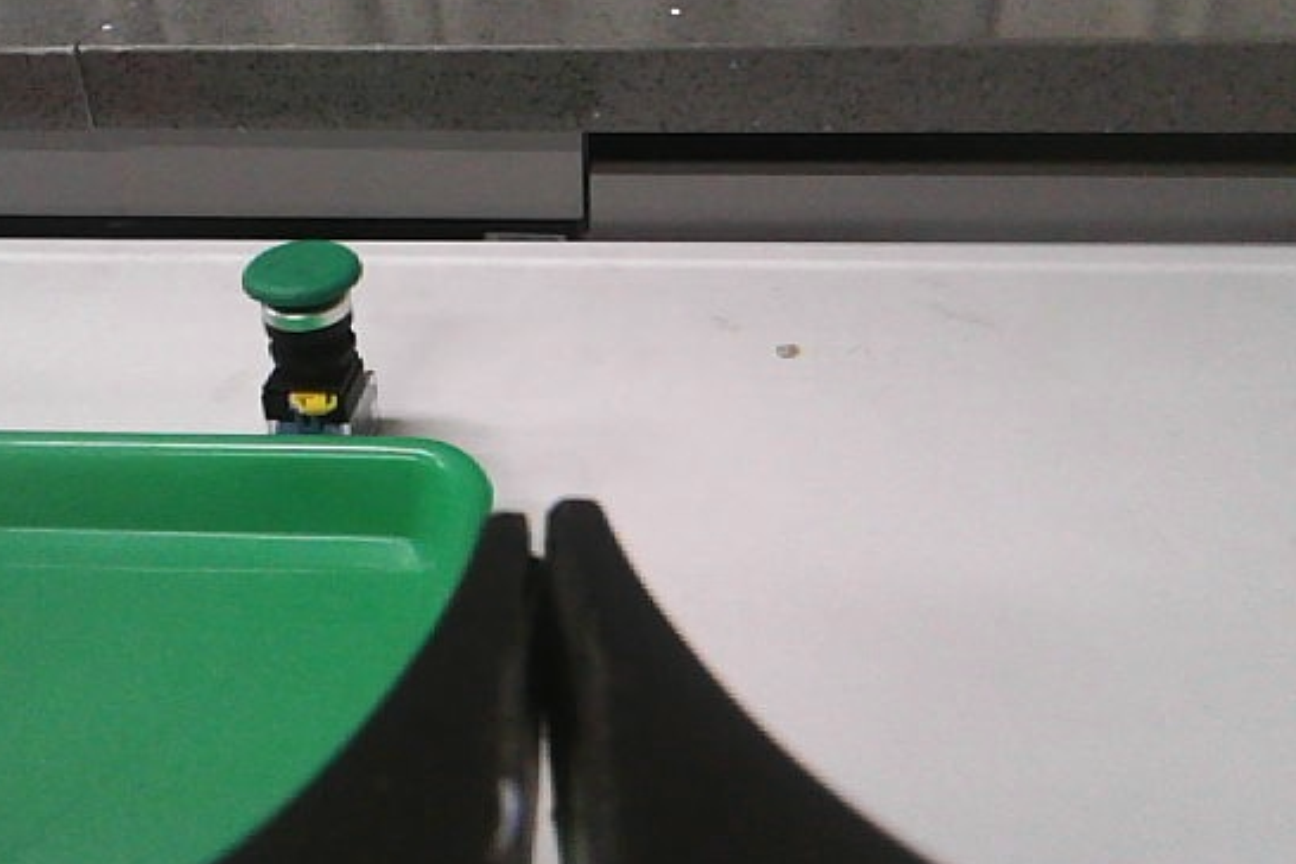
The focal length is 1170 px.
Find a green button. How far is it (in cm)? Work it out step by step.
Location: (305, 274)
Opposite edges: (243, 276), (359, 276)
Span in pixels = 359 - 243 = 116 px
Physical span ≈ 3.7 cm
Distance = focal length · physical span / span in pixels = 1170 · 3.7 / 116 = 37.3 cm
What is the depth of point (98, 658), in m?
0.337
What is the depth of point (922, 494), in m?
0.387
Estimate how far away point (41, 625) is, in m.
0.349
